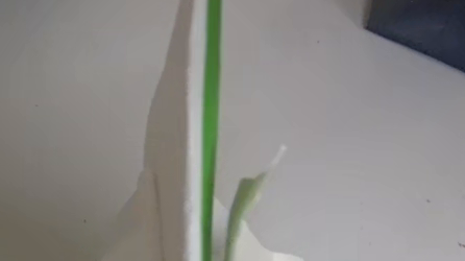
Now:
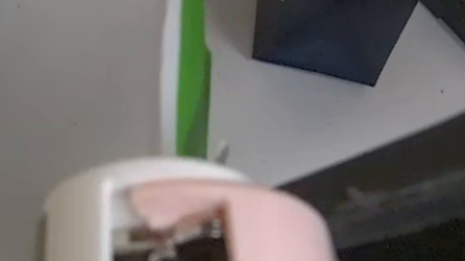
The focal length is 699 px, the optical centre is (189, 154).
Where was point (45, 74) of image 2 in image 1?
[149, 3]
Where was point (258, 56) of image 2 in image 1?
[369, 27]
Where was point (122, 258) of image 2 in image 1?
moved
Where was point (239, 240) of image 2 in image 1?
moved
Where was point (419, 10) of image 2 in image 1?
out of view
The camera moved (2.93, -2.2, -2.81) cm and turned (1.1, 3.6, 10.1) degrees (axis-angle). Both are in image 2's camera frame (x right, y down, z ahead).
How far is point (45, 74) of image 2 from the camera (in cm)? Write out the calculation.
In image 1: (149, 3)
Lens distortion: small, but non-square pixels can throw off triangulation
Estimated depth: about 46.9 cm
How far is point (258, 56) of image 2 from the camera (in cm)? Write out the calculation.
In image 1: (369, 27)
Lens distortion: small, but non-square pixels can throw off triangulation
Estimated depth: about 51.5 cm
